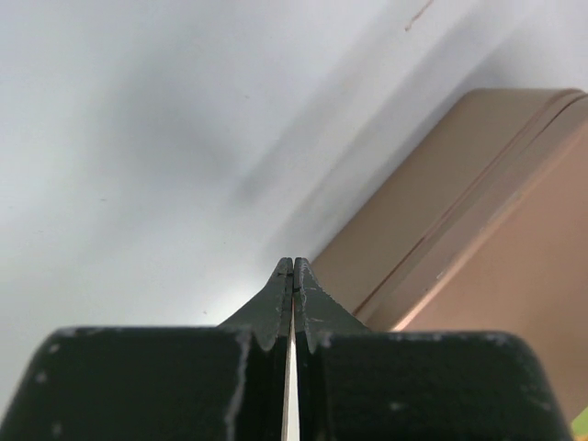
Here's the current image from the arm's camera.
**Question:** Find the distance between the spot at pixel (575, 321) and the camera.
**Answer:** 7.4 in

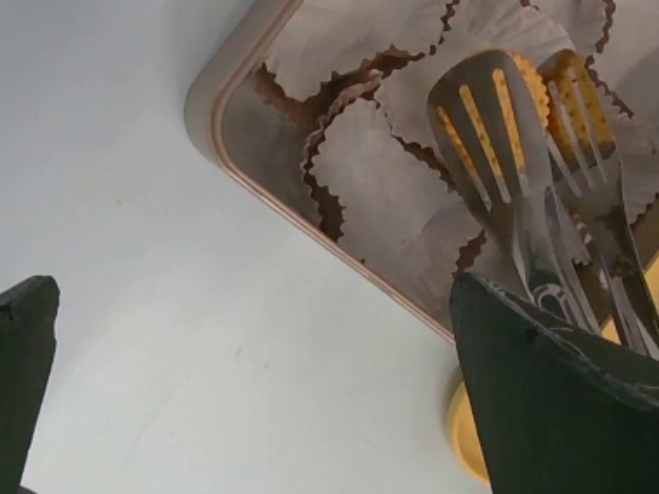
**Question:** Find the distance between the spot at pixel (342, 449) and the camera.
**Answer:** 13.1 in

